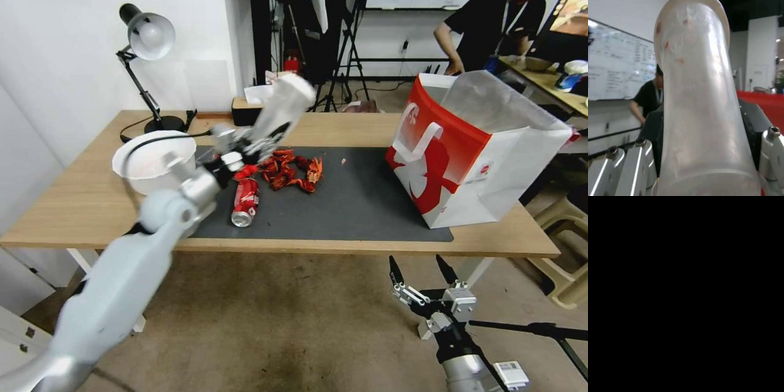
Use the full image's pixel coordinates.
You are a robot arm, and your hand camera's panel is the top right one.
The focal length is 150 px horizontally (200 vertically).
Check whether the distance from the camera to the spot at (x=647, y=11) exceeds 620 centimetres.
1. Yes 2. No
2. No

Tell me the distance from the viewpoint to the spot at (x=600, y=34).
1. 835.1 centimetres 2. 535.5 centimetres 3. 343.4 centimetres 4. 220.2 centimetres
4. 220.2 centimetres

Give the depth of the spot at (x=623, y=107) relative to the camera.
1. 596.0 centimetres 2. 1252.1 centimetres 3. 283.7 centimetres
3. 283.7 centimetres

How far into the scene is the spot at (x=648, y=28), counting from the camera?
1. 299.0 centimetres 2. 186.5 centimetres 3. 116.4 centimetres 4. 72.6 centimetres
1. 299.0 centimetres

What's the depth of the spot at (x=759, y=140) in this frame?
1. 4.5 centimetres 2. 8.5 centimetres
2. 8.5 centimetres

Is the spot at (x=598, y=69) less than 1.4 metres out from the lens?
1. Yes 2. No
2. No

